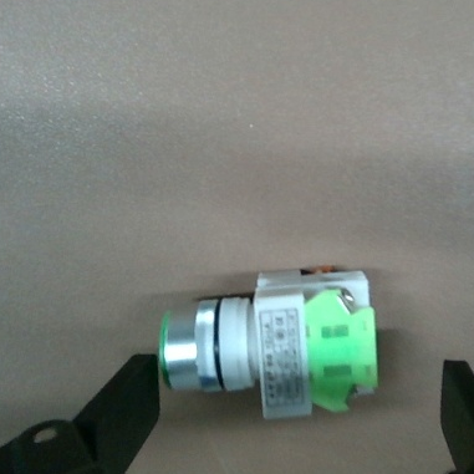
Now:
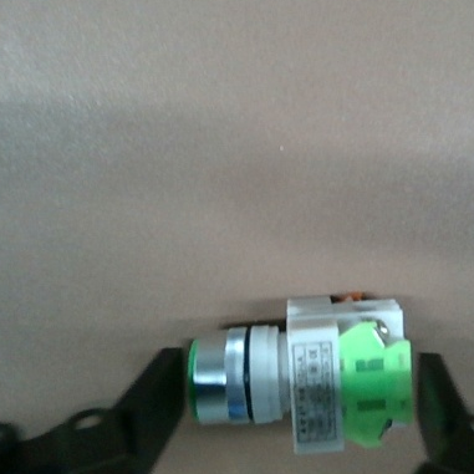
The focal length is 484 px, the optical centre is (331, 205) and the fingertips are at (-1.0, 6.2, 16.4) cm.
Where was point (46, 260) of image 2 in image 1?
[29, 248]
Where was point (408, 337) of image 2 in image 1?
[373, 306]
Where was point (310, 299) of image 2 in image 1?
[281, 272]
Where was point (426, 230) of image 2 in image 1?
[393, 204]
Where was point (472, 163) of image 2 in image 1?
[437, 139]
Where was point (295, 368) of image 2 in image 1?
[263, 335]
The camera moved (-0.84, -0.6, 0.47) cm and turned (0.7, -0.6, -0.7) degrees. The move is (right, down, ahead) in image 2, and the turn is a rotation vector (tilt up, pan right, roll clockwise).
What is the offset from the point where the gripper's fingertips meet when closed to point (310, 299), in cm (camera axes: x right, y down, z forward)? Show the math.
Same point in image 1: (281, 272)
Lens distortion: small
With the camera's turn undone = (281, 272) rotated by (-0.7, 0.6, 0.7) degrees = (285, 277)
Parallax in x = 285 - 310 = -25 px
Pixels from centre = 285 - 331 = -46 px
Depth = (focal length * move right - pixels from centre * move ahead) / parallax = (484 * (-0.84) - (-46) * 0.47) / (-25) = (-406.56 - (-21.62)) / (-25) = -384.94 / (-25) = 15.4 cm
Right of the camera = (x - centre x) * depth / focal length = (310 - 331) * 15.4 / 484 = -0.7 cm
Down from the camera = (y - centre y) * depth / focal length = (299 - 205) * 15.4 / 484 = 3.0 cm
Offset = (right, down, depth) - fingertips = (-0.7, 3.0, 15.4) - (-1.0, 6.2, 16.4) = (0.3, -3.2, -1.0) cm
Would the fingertips close on that exact spot? no
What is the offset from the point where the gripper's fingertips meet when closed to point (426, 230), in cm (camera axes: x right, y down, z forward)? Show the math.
Same point in image 1: (393, 204)
Lens distortion: small
With the camera's turn undone = (393, 204) rotated by (-0.7, 0.6, 0.7) degrees = (398, 211)
Parallax in x = 398 - 426 = -28 px
Pixels from centre = 398 - 331 = 67 px
Depth = (focal length * move right - pixels from centre * move ahead) / parallax = (484 * (-0.84) - 67 * 0.47) / (-28) = (-406.56 - 31.49) / (-28) = -438.05 / (-28) = 15.6 cm
Right of the camera = (x - centre x) * depth / focal length = (426 - 331) * 15.6 / 484 = 3.1 cm
Down from the camera = (y - centre y) * depth / focal length = (230 - 205) * 15.6 / 484 = 0.8 cm
Offset = (right, down, depth) - fingertips = (3.1, 0.8, 15.6) - (-1.0, 6.2, 16.4) = (4.1, -5.4, -0.8) cm
Would the fingertips close on that exact spot? no
